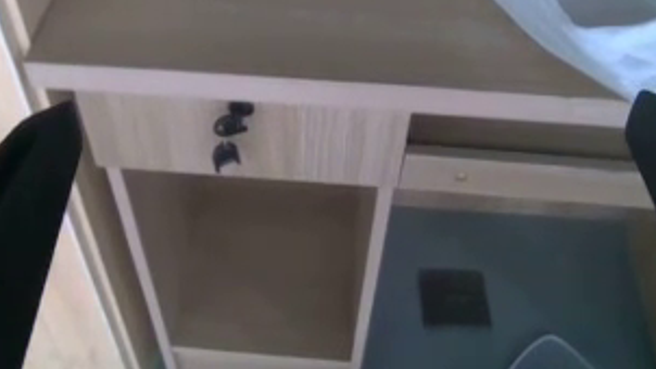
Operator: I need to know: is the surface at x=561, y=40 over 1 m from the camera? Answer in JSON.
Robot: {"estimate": false}
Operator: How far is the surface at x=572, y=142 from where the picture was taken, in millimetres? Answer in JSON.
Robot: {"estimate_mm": 590}
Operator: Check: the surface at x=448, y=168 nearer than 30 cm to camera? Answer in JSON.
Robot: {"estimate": false}
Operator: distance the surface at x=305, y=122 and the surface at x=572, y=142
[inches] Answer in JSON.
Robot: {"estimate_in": 8.6}
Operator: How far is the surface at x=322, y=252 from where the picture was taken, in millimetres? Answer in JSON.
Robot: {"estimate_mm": 965}
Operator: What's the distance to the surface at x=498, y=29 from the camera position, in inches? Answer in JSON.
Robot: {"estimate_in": 21.5}
